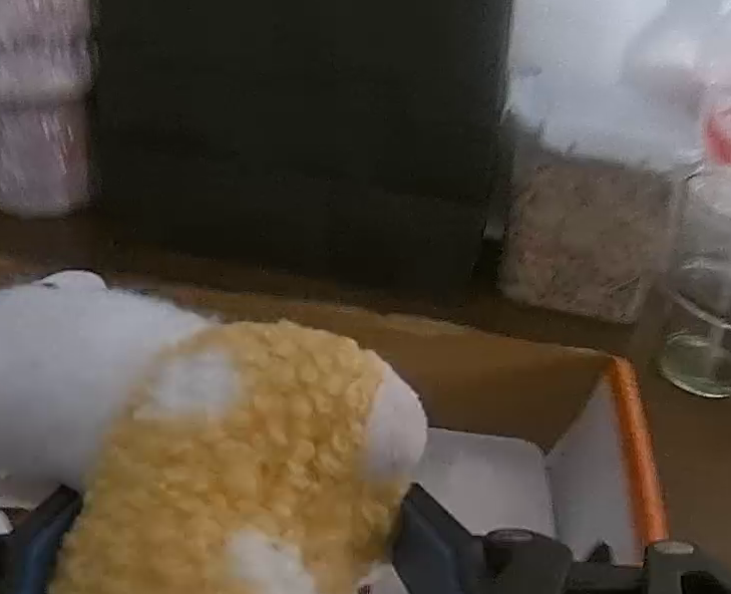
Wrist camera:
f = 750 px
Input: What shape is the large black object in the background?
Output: Roughly rectangular
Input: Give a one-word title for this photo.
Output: Grasp
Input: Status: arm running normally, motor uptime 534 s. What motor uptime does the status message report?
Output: The status message reports a motor uptime of 534 s.
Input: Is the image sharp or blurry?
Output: It is rather blurry, with visible smearing in the background.
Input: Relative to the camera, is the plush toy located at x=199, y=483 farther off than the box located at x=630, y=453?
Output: No
